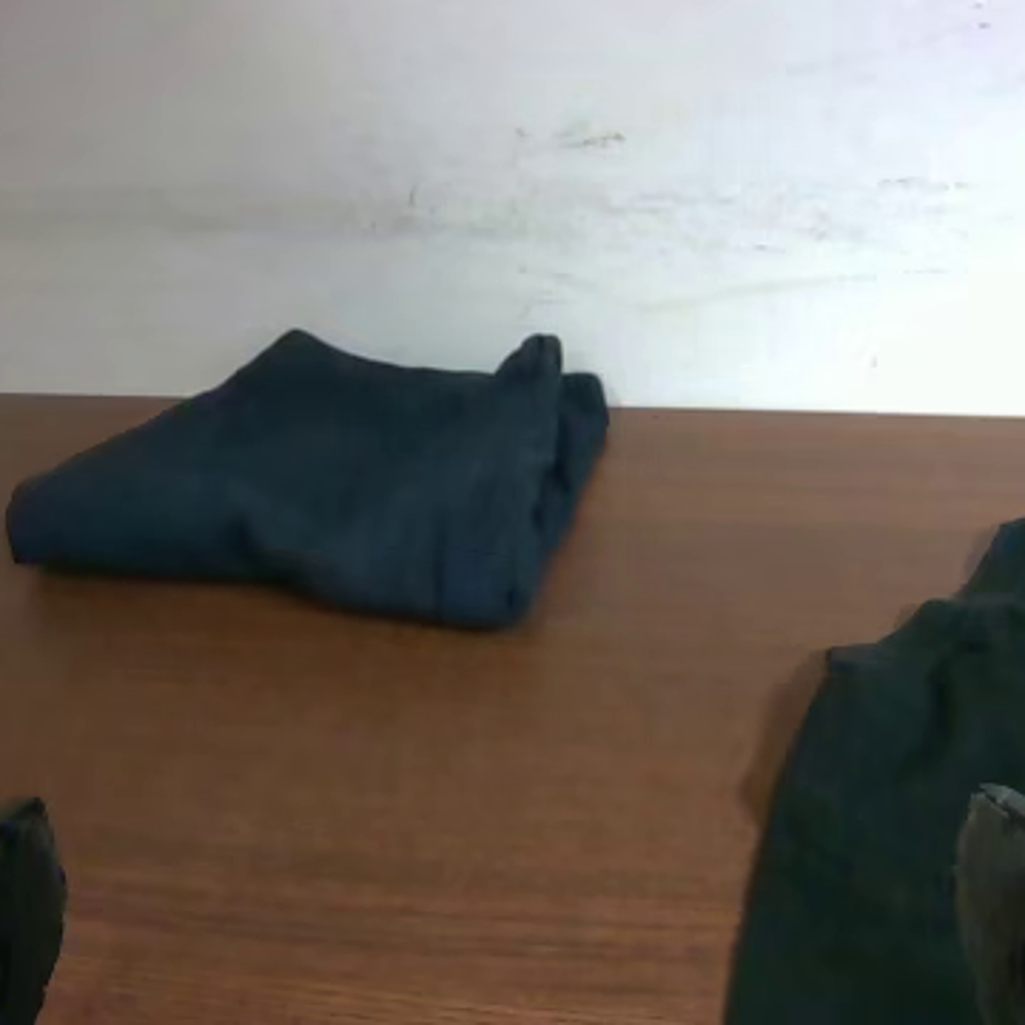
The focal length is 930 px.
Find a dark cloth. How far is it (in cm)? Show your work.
Position in the image: (363, 482)
Opposite edges: (50, 470), (585, 483)
Apparent span = √((585 − 50)² + (483 − 470)²) = 535 px
Actual span ≈ 27.7 cm
Depth = focal length × actual span / apparent span = 930 × 27.7 / 535 = 48.2 cm
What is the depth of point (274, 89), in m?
0.561
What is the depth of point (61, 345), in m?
0.669
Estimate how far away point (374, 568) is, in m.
0.411
